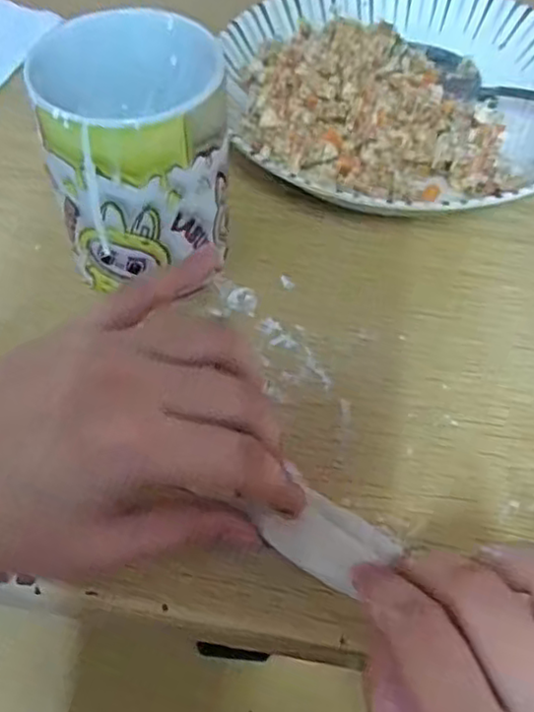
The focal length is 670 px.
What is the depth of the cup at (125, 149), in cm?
30.0
